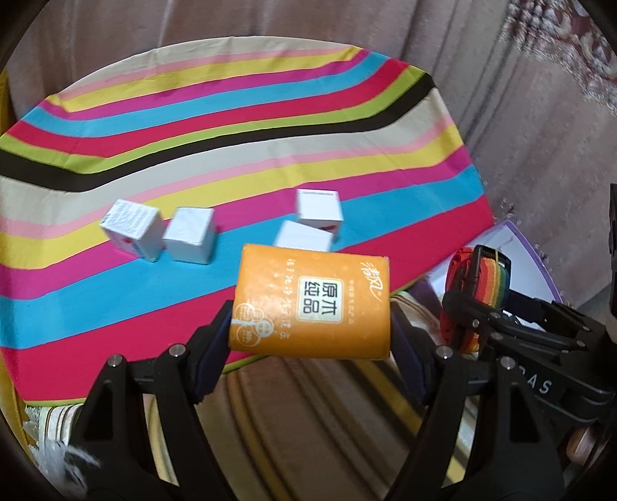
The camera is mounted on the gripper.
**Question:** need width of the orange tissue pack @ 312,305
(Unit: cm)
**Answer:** 4.8

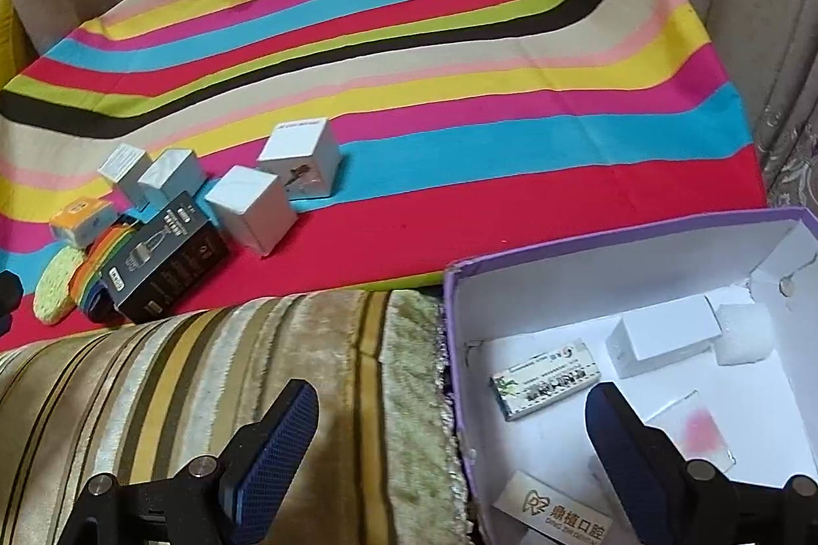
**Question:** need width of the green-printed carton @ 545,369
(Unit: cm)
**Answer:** 3.5

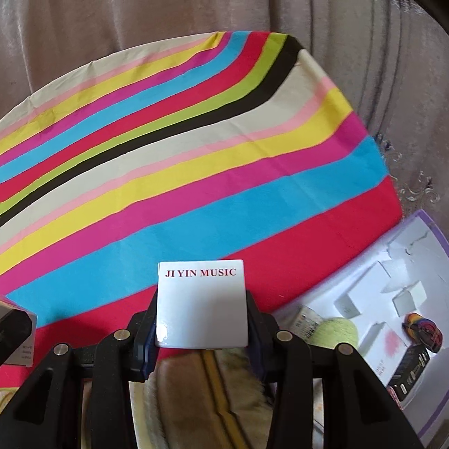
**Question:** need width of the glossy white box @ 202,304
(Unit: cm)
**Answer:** 3.9

